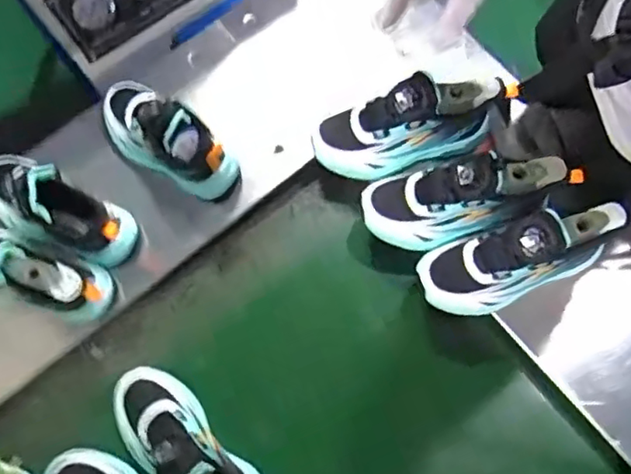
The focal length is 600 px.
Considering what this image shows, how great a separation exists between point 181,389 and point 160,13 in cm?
55.9

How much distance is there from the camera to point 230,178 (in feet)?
2.389

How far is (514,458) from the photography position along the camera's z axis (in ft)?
2.231

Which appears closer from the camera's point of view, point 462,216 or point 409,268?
point 462,216

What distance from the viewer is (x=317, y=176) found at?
0.770 metres

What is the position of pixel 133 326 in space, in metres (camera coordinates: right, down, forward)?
(-0.222, 0.109, 0.729)

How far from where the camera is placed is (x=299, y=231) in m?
0.768

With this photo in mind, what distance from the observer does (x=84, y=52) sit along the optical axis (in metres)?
0.873

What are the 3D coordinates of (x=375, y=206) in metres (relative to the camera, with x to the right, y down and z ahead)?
(0.069, -0.035, 0.687)

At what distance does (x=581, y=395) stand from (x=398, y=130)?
365 mm

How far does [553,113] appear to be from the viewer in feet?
2.369

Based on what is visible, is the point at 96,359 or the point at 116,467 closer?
the point at 116,467

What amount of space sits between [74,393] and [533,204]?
1.891 feet

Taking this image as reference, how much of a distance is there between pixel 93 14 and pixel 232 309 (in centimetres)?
47.0

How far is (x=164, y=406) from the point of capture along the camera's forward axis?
2.126ft

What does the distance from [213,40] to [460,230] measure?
41.6 cm

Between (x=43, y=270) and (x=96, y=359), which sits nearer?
(x=43, y=270)

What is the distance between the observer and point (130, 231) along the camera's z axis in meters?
0.705

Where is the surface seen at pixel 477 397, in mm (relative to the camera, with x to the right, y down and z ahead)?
(195, 193, 715)

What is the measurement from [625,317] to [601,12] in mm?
343

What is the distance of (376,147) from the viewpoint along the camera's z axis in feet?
2.273
